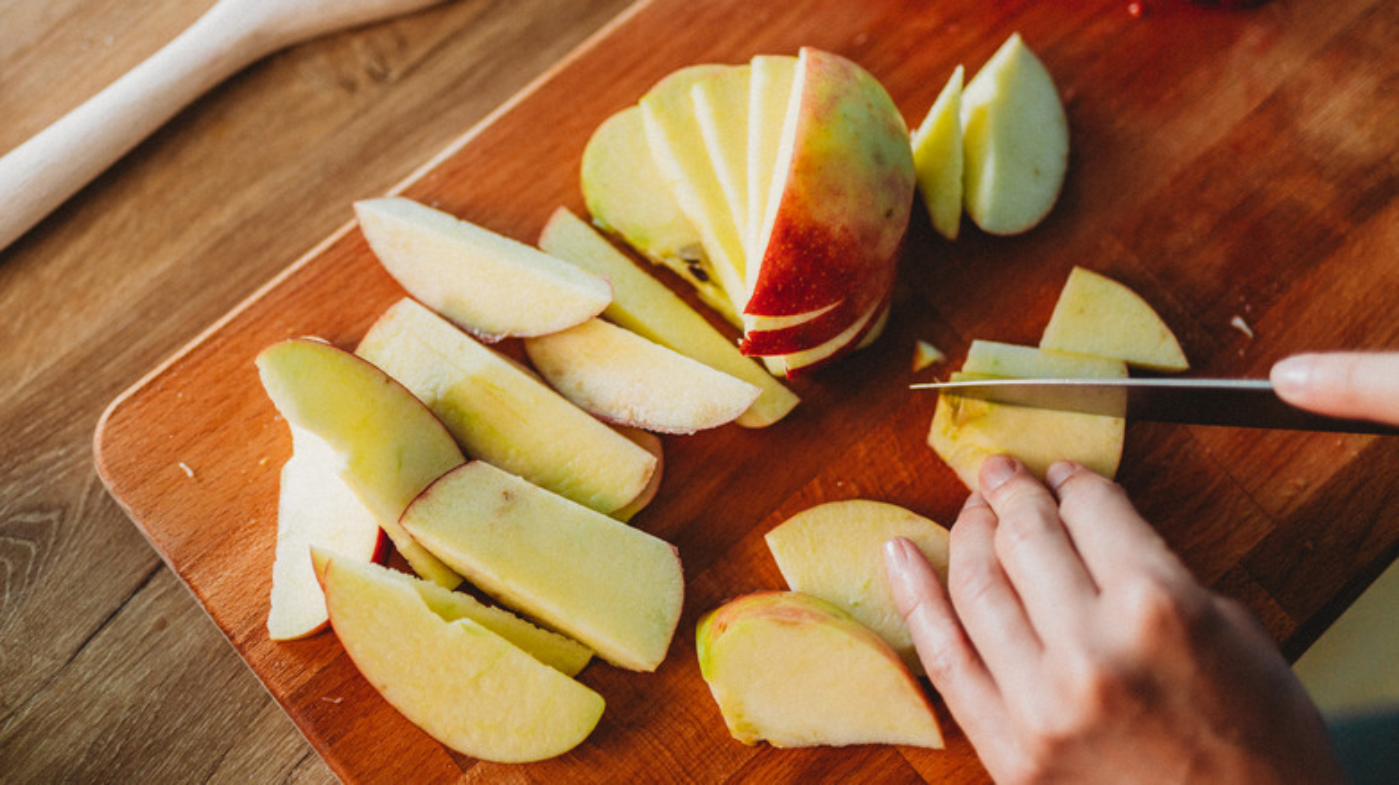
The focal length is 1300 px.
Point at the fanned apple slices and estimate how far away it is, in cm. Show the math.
Position in the image: (768, 198)
Edges: (639, 104), (890, 287)
Apparent size = √((890 - 639)² + (287 - 104)²) = 311 px
Actual size ≈ 7.2 cm
Distance = focal length × actual size / apparent size = 1300 × 7.2 / 311 = 30.1 cm
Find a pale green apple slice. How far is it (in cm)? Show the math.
Position in the image: (504, 409)
Edges: (372, 327), (637, 495)
Apparent size = √((637 - 372)² + (495 - 327)²) = 314 px
Actual size ≈ 7.6 cm
Distance = focal length × actual size / apparent size = 1300 × 7.6 / 314 = 31.5 cm
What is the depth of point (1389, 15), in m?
0.340
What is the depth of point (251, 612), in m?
0.312
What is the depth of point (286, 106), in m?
0.359
